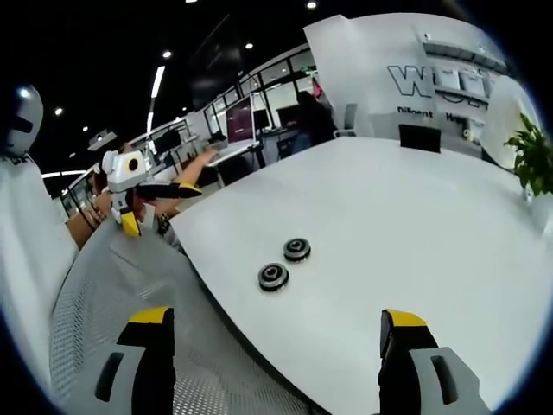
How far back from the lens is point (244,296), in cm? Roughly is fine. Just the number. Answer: 24
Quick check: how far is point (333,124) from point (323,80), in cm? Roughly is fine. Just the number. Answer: 79
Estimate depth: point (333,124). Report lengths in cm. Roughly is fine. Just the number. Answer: 204
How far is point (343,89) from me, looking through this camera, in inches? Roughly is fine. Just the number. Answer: 76
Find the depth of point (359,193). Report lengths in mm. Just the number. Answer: 419
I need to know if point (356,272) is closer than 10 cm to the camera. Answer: No.
